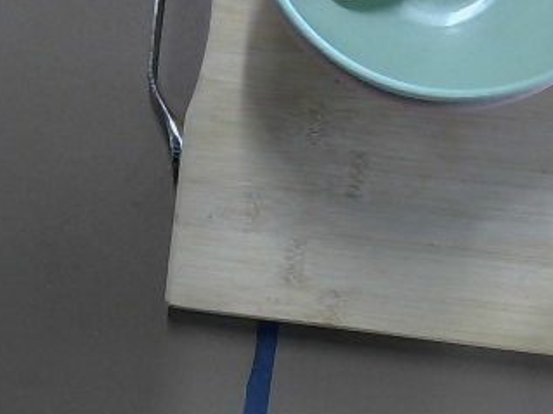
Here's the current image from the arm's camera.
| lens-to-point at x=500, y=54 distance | 0.289m |
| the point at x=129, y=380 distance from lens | 0.333m |
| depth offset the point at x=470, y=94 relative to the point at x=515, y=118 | -0.074m |
